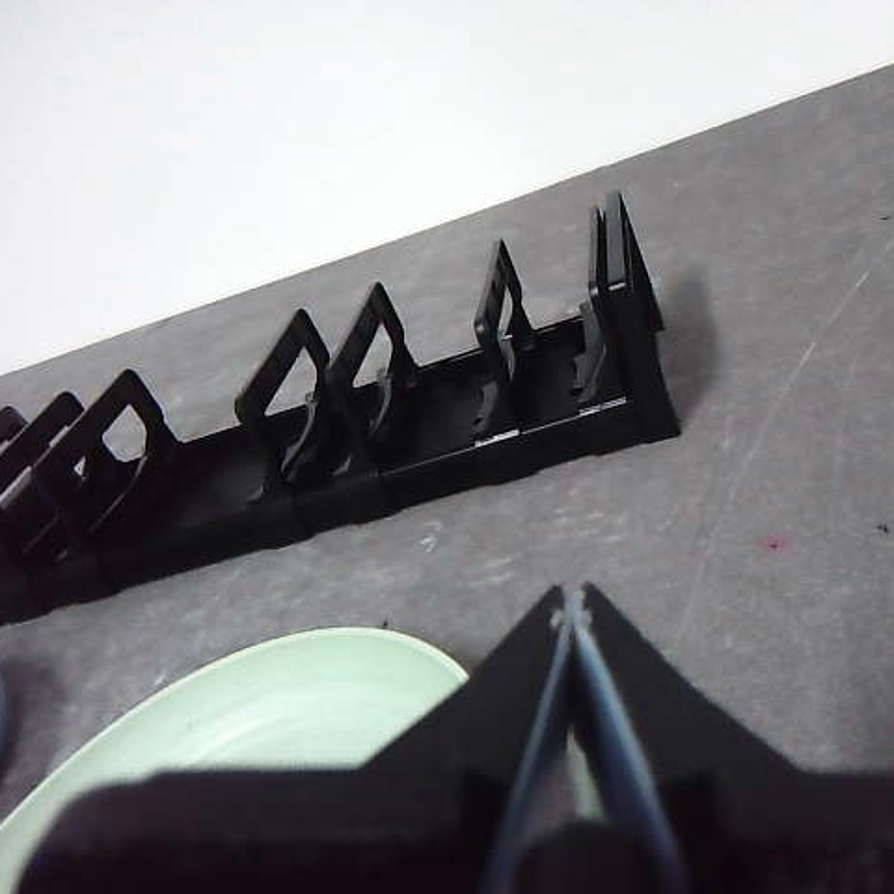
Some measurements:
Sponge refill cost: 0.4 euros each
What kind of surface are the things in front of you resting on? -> They are resting on a grey, slightly scuffed surface.
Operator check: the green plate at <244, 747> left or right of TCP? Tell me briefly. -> Easy: left.
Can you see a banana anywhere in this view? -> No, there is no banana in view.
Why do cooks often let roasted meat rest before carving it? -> Resting helps the meat hold on to its juices when it is cut.
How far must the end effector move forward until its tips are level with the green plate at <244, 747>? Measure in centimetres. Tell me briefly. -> Roughly 13.3 cm.
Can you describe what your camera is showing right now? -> A black rack with upright dividers stands behind a pale green round dish, with dark gripper fingers in the foreground.
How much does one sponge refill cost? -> 0.4 euros
